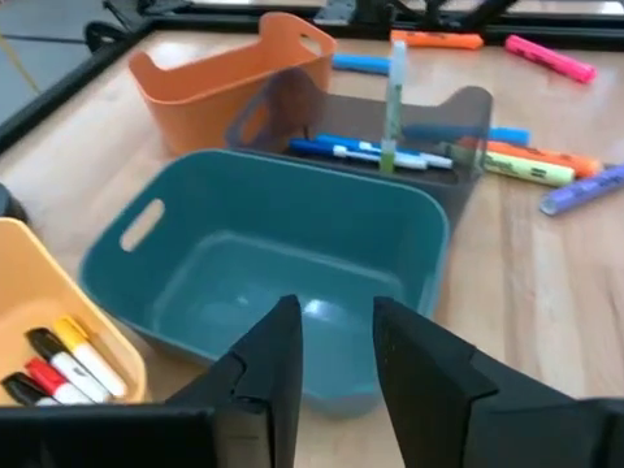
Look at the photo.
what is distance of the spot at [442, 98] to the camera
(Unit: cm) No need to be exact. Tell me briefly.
Around 50 centimeters.

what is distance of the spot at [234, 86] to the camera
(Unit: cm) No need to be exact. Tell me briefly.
Roughly 39 centimeters from the viewpoint.

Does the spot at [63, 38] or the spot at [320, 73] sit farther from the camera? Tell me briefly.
That would be the spot at [63, 38].

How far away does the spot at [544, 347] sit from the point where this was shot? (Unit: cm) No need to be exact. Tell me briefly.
Roughly 28 centimeters from the viewpoint.

